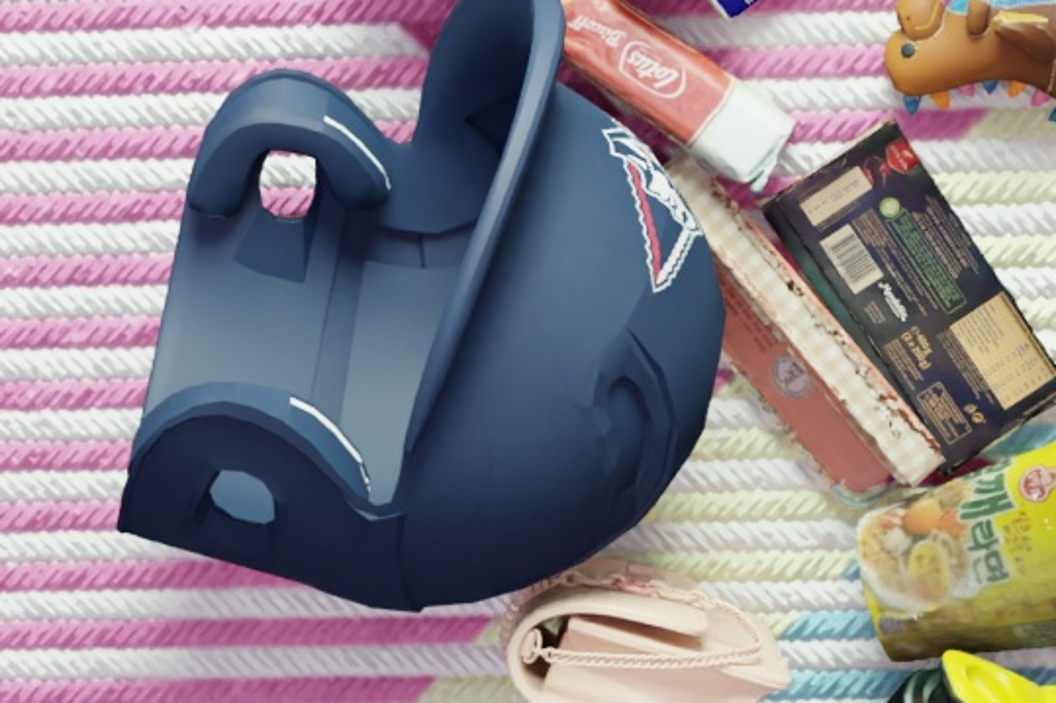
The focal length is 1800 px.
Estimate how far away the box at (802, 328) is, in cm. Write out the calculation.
Opposite edges: (666, 168), (914, 486)
Real size ~ 18.1 cm
Size in the image = sqrt((914 - 666)**2 + (486 - 168)**2) = 403 px
Distance from the camera = focal length * real size / size in the image = 1800 * 18.1 / 403 = 80.8 cm
